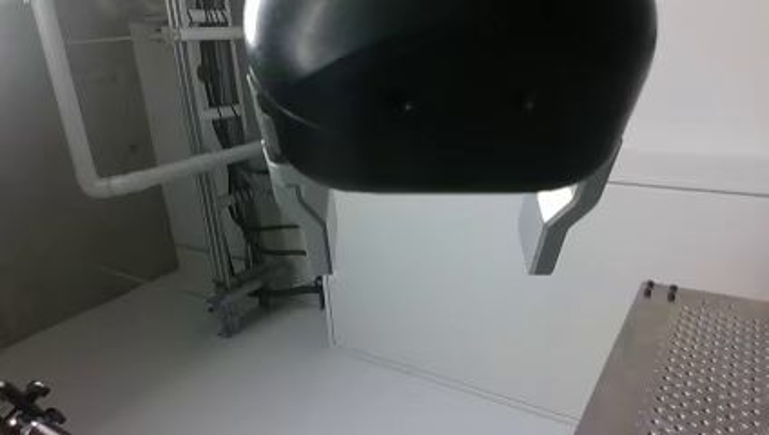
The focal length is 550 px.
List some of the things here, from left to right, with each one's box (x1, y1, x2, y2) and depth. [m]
- white pipe: [31, 0, 261, 198]; 1.558 m
- white pipe: [161, 27, 245, 42]; 1.723 m
- metal cable ladder: [163, 0, 285, 337]; 1.738 m
- perforated metal plate: [577, 285, 769, 435]; 0.618 m

